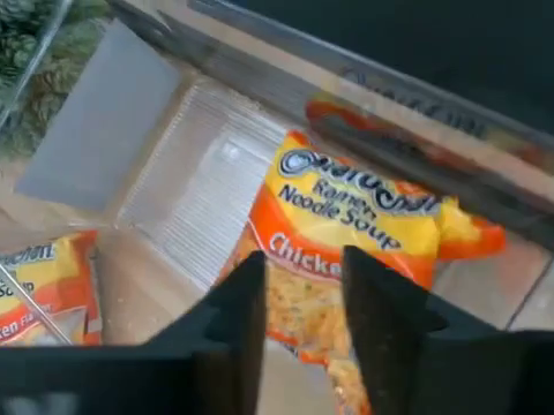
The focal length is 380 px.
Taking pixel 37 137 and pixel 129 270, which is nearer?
pixel 37 137

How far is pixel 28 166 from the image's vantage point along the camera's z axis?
8.29 inches

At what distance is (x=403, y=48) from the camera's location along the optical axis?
0.23m

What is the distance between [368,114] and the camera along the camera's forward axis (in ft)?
0.68

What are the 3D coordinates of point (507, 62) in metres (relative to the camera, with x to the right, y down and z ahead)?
(0.127, -0.080, 0.209)

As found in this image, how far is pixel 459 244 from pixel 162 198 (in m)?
0.19

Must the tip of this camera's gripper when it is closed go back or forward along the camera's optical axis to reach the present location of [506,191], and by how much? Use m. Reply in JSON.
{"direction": "forward", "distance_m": 0.081}

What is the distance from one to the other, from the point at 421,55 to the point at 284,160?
0.345ft

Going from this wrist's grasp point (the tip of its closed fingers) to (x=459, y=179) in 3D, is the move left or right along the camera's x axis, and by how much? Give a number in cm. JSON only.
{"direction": "right", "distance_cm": 9.0}

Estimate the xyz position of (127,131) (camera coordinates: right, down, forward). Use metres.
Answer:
(-0.102, -0.051, 0.251)

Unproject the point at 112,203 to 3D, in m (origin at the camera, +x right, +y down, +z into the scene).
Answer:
(-0.124, -0.003, 0.278)

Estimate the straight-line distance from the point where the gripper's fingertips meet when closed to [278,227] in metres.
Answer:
0.08

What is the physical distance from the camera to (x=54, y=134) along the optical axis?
21.2 centimetres

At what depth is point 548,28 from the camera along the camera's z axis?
0.675 feet

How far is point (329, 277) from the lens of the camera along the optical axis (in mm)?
179

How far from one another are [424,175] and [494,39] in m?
0.09

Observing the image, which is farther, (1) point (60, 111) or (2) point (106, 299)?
(2) point (106, 299)

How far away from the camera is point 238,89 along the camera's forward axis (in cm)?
25.5

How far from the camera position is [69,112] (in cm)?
21.3

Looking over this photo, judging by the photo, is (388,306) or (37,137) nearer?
(388,306)

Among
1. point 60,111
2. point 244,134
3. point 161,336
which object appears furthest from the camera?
point 244,134

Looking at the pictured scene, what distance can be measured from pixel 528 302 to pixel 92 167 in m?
0.26

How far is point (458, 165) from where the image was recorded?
7.77 inches

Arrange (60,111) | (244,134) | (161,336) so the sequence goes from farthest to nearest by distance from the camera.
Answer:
(244,134) → (60,111) → (161,336)

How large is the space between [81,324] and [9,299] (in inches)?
2.15

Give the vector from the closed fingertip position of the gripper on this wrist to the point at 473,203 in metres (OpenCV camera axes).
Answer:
(0.097, -0.021, 0.091)
